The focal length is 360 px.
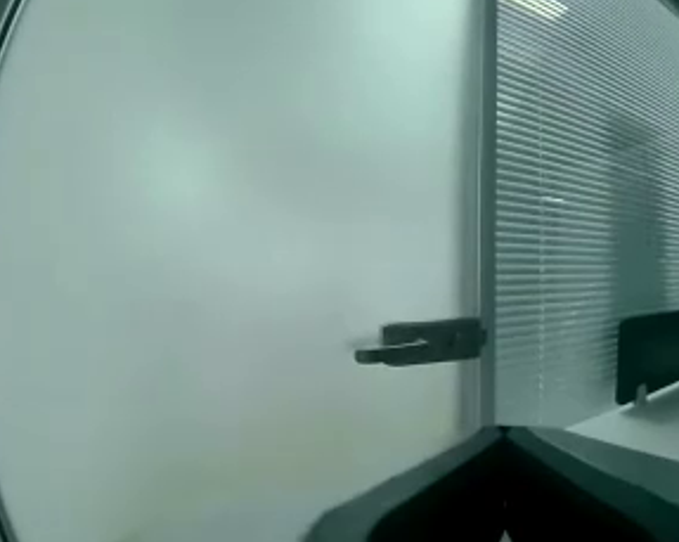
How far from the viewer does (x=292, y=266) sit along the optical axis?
1.979 ft

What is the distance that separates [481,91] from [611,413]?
0.85 m

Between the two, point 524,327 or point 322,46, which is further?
point 524,327

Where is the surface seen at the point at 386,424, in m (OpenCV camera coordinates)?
(0.071, 0.279, 0.633)

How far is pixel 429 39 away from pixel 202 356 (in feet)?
2.28

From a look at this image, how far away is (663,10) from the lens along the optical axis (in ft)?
2.50

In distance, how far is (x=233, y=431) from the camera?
23.32 inches

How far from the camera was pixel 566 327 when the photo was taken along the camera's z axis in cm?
69.7

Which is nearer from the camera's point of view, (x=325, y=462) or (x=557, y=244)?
(x=325, y=462)

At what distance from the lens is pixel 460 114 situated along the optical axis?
25.28 inches

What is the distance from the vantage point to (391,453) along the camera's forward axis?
0.64m

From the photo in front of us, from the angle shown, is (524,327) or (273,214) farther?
(524,327)

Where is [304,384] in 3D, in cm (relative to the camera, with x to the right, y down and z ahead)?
(-6.4, 18.4, 60.9)

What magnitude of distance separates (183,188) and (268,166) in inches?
5.28

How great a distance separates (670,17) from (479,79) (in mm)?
1121

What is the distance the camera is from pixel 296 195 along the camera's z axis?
60.2 centimetres

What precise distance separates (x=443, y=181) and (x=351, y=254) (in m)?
0.22

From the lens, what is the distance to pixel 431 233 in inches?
25.22

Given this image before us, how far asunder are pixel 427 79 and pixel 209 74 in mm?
385

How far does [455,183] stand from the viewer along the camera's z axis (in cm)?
64.6

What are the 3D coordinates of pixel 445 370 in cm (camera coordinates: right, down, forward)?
(19.2, 19.4, 65.5)
